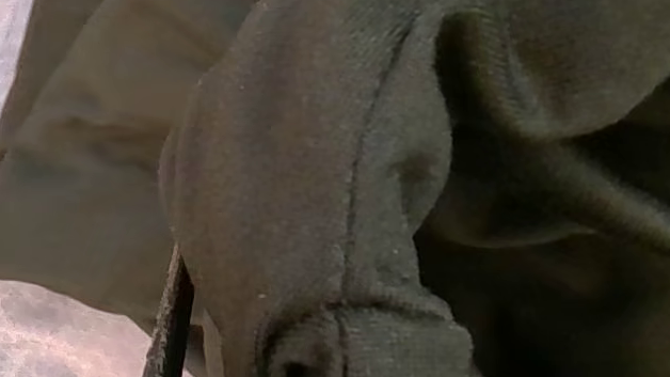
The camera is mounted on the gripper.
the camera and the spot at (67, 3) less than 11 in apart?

Yes

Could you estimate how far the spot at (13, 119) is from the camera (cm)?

21.6 cm

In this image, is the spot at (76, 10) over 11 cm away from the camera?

Yes

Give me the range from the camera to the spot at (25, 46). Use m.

0.214 m

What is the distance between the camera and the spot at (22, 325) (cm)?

25.4 cm

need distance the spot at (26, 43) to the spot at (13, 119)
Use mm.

26 mm

